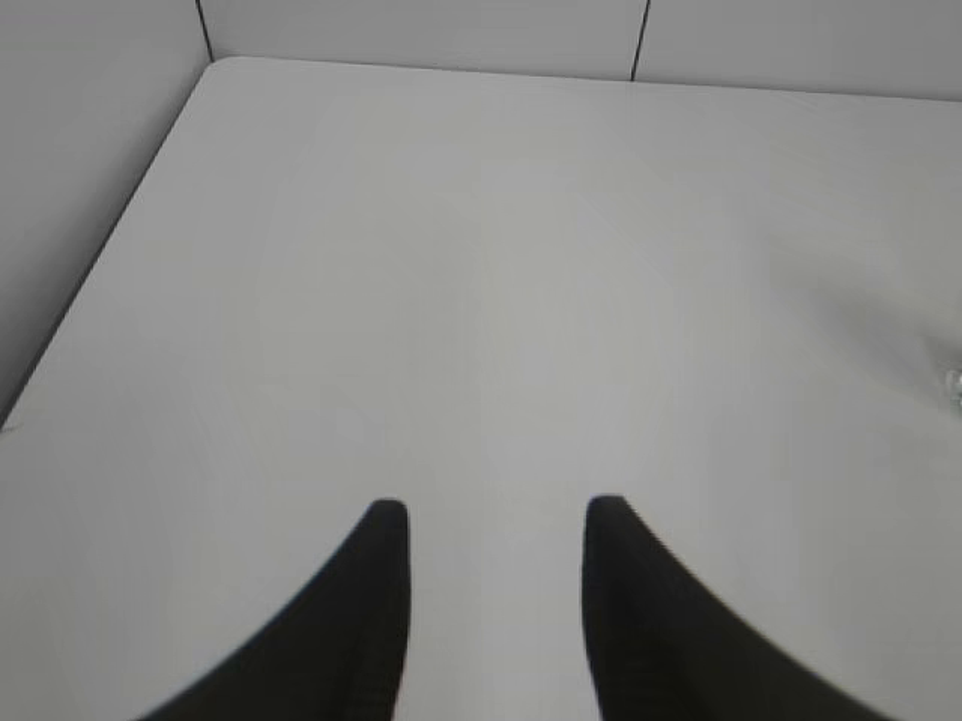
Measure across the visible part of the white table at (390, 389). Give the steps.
Real size ~ 54.7 cm
Opposite edges: (26, 389), (944, 389)
Size in pixels = 944 - 26 = 918 px
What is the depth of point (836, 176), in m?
0.611
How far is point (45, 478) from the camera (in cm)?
39.4
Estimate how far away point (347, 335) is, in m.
0.472
